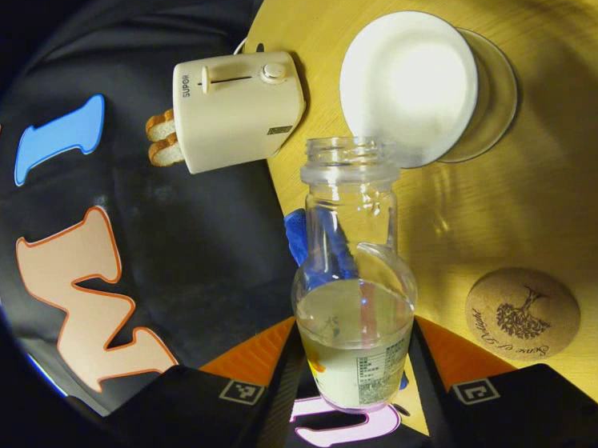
Depth to the spot at (479, 394), please. (Unit: cm) Roughly is fine. Don't use digits.

Five centimetres

Estimate the distance from the camera to the spot at (472, 194). (Unit: cm) Roughly is fine. Don't use digits.

Thirteen centimetres

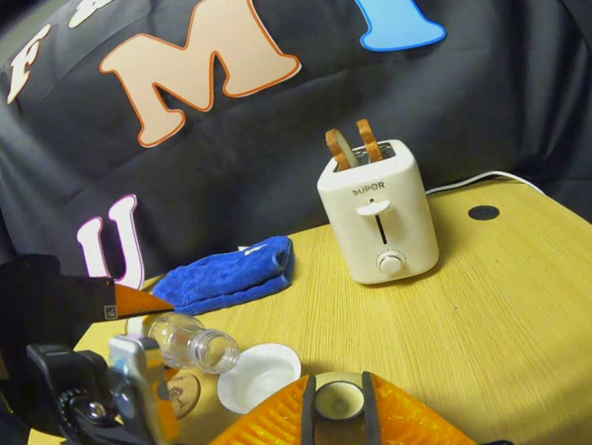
Depth to the spot at (263, 174), please. (Unit: cm) Roughly is fine. Don't use digits.

Sixty-one centimetres

Estimate the distance from the camera to the spot at (289, 271). (Unit: cm) Roughly is fine. Don't use digits.

Forty-eight centimetres

